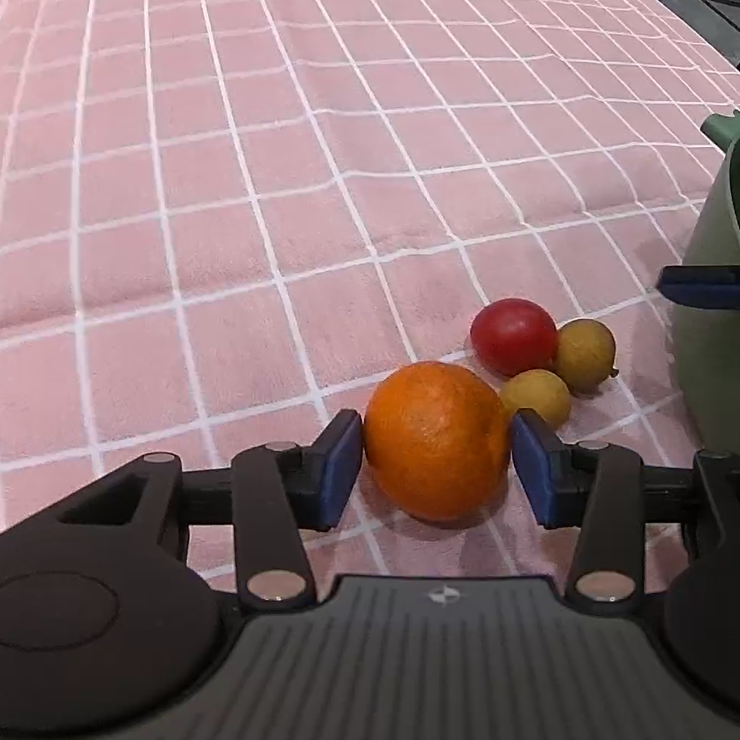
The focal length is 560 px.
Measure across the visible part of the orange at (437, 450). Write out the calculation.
Actual size ≈ 4.5 cm
Endpoints: (437, 362), (437, 522)
Apparent size = 522 - 362 = 160 px
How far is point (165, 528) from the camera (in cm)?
7.0
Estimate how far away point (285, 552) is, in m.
0.07
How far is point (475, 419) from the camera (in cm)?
14.5
